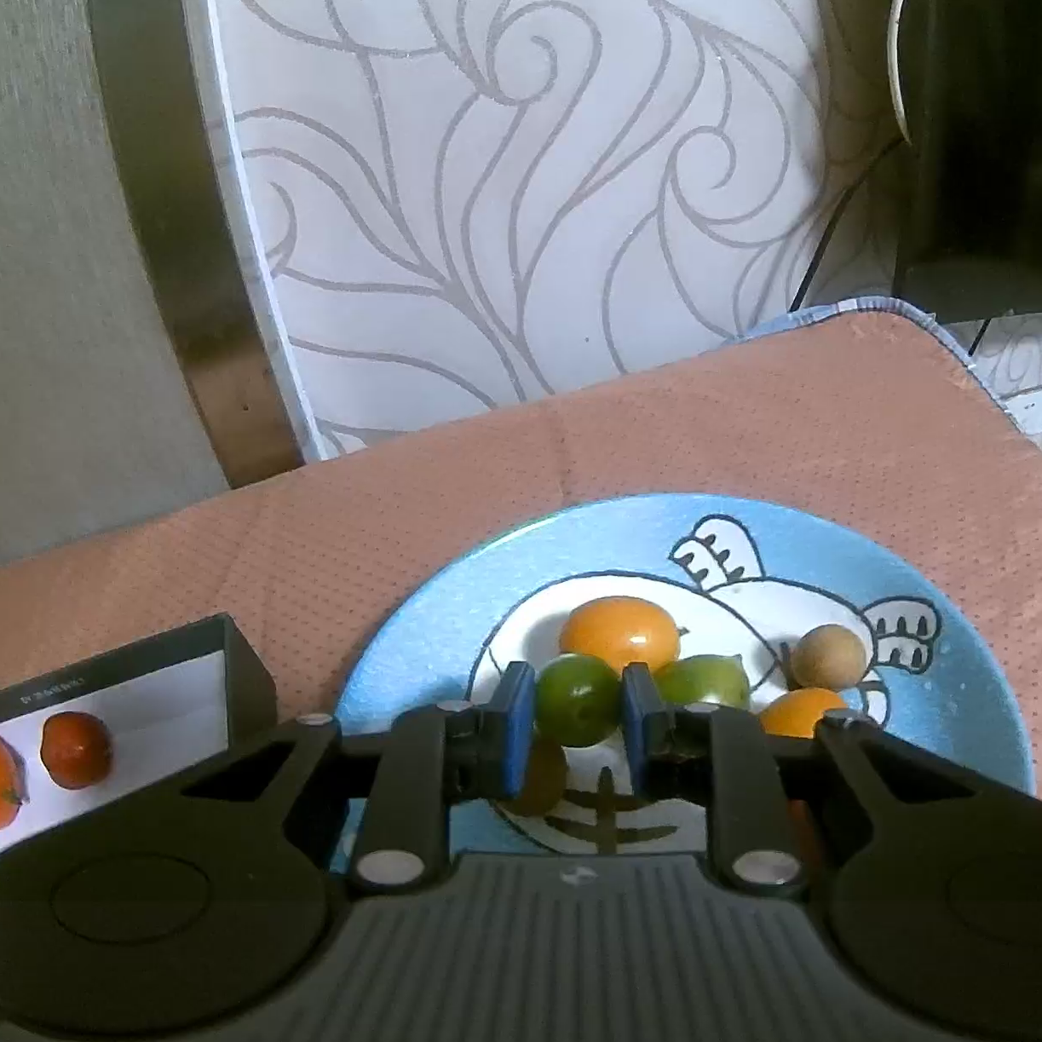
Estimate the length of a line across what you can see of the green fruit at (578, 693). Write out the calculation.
Physical size ≈ 2.2 cm
Opposite edges: (578, 653), (578, 748)
Size in the image = 748 − 653 = 95 px
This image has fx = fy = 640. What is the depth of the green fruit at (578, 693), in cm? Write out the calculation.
Distance from the camera = focal length × physical size / size in the image = 640 × 2.2 / 95 = 14.8 cm
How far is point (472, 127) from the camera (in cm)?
34.3
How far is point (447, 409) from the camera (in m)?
0.468
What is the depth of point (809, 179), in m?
0.437
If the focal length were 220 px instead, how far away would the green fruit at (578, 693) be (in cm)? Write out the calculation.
Distance from the camera = focal length × physical size / size in the image = 220 × 2.2 / 95 = 5.1 cm
